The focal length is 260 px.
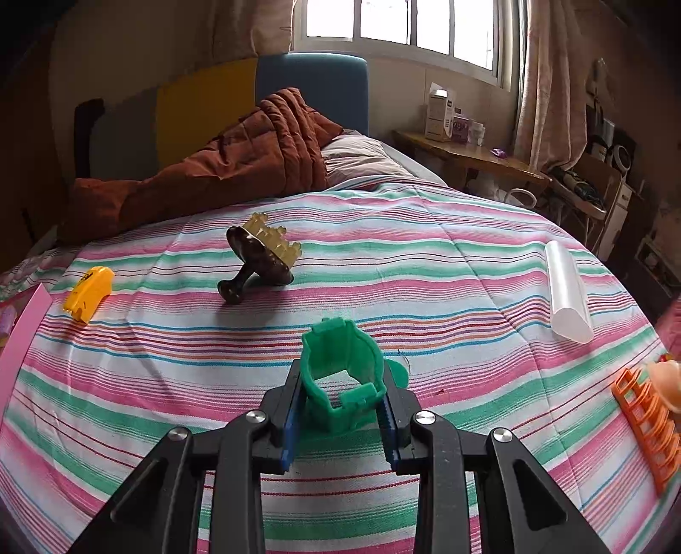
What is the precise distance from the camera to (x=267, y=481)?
0.328 feet

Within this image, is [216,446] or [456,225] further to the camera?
[456,225]

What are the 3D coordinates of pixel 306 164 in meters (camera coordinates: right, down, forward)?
(-0.049, -0.204, 0.361)

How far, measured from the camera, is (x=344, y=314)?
18.7 cm

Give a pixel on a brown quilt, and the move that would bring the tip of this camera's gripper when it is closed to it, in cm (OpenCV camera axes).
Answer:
(221, 166), offset (-16.9, -22.6, 18.8)

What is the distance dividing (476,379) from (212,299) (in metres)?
0.203

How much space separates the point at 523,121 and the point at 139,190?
61.83 inches

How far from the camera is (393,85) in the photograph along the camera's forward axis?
856 mm

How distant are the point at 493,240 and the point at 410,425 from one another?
28.8cm

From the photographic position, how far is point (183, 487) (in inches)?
1.77

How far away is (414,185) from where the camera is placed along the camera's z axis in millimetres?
374

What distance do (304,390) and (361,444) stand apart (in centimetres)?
4.8

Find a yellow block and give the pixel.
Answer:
[88,292]

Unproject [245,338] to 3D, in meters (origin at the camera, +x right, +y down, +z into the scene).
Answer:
(-0.063, 0.027, 0.168)

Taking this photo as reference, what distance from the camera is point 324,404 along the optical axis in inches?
3.37

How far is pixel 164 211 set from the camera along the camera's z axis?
0.292 metres

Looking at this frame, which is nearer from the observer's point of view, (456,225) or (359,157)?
(456,225)

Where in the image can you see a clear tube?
[566,294]

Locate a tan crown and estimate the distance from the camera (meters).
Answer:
(260, 256), 0.168 meters

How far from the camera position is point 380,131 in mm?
971

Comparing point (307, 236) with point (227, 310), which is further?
point (307, 236)
